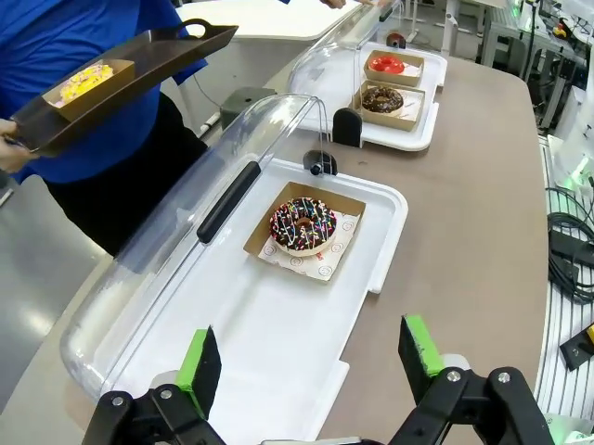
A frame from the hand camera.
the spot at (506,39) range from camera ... 227.2 cm.
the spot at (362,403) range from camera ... 35.2 cm.
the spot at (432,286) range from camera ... 43.4 cm.
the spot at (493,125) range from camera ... 63.6 cm.
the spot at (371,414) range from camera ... 34.3 cm.
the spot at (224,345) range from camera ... 40.7 cm.
